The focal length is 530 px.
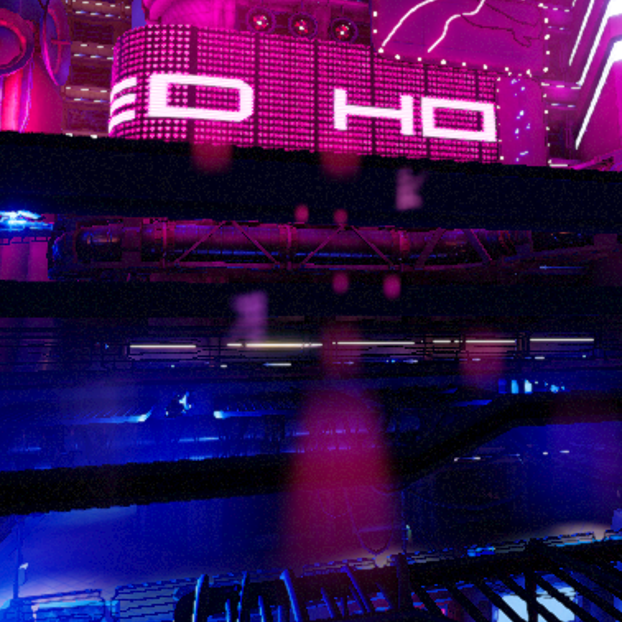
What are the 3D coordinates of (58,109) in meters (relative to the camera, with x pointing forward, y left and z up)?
(38.51, 18.64, 15.12)

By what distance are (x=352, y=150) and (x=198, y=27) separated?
361 inches

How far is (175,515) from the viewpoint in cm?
2555

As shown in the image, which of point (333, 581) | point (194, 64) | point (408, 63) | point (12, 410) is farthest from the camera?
point (408, 63)

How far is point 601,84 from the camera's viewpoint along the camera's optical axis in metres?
26.7

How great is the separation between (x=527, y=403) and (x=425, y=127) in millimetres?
26664

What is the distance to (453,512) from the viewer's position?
27.0 metres

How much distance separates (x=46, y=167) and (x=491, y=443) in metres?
16.7

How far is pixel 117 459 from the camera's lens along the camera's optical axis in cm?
1393

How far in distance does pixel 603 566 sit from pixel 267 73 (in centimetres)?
2457

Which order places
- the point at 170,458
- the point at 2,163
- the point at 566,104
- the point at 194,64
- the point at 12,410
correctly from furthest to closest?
the point at 566,104, the point at 194,64, the point at 170,458, the point at 12,410, the point at 2,163

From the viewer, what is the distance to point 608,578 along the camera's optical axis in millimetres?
2900

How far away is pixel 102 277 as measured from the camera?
2512cm

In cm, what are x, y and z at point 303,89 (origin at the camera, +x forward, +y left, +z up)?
(2414, 33, 1069)

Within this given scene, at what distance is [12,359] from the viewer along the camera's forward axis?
33062 mm

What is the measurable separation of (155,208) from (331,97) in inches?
1015

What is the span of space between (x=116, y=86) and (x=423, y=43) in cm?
1537

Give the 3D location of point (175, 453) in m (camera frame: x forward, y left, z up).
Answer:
(14.14, 3.39, -3.48)

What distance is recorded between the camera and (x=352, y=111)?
80.5 ft

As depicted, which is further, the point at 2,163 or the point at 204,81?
the point at 204,81

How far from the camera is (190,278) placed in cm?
2499

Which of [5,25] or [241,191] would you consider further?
[5,25]

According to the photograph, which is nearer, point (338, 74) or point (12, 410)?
point (12, 410)
